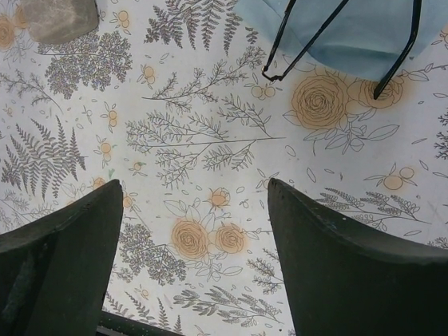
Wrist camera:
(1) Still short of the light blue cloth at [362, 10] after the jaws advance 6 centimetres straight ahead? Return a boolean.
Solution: True
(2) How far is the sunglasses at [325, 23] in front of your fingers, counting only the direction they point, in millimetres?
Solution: 119 millimetres
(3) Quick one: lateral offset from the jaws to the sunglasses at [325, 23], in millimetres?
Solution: Right 89 millimetres
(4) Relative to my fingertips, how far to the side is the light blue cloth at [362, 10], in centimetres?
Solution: Right 11.4 centimetres
